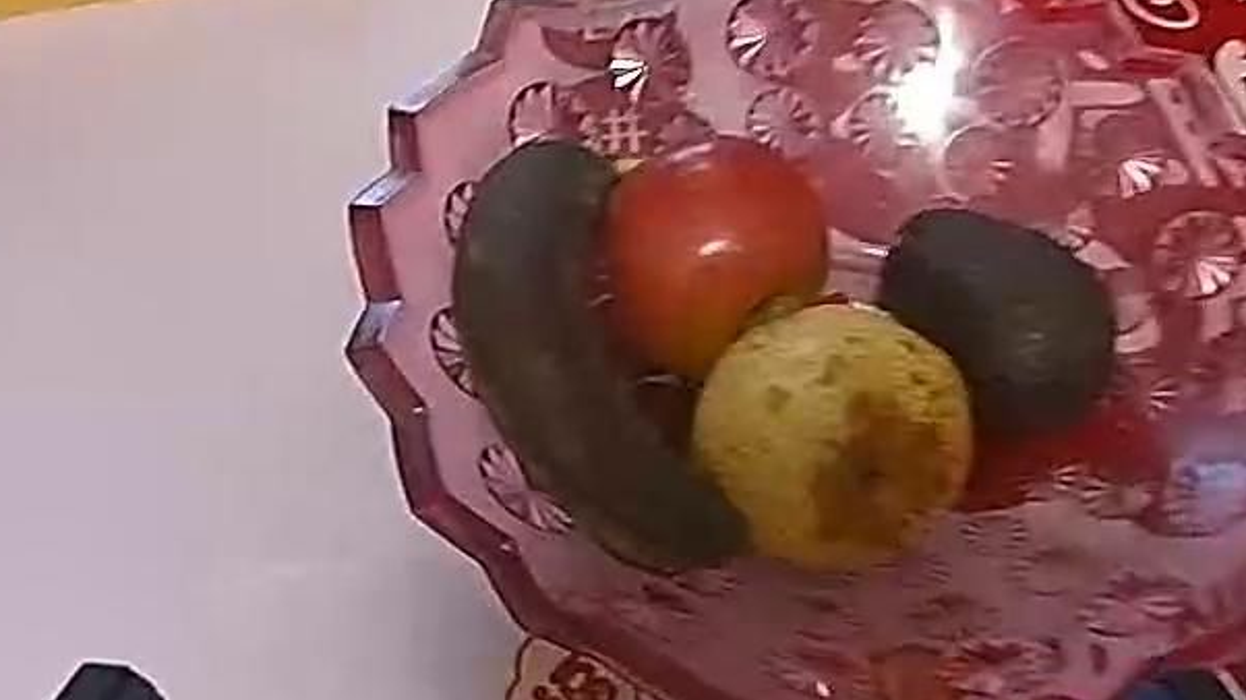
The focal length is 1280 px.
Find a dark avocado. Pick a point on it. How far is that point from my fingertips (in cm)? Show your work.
Where the fingertips would meet: at (627, 670), depth: about 13.1 cm
Dark avocado: at (988, 293), depth: about 33.7 cm
Ahead = object depth - fingertip depth = 33.7 - 13.1 = 20.6 cm
Right of the fingertips: about 9.8 cm
Down from the fingertips: about -4.7 cm
Straight-line distance = sqrt(ahead^2 + right^2 + down^2) = sqrt(20.6^2 + 9.8^2 + (-4.7)^2) = 23.3 cm
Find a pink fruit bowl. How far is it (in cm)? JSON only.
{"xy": [1126, 545], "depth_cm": 31.4}
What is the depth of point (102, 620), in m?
0.331
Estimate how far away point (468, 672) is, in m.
0.329
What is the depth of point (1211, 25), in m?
0.489
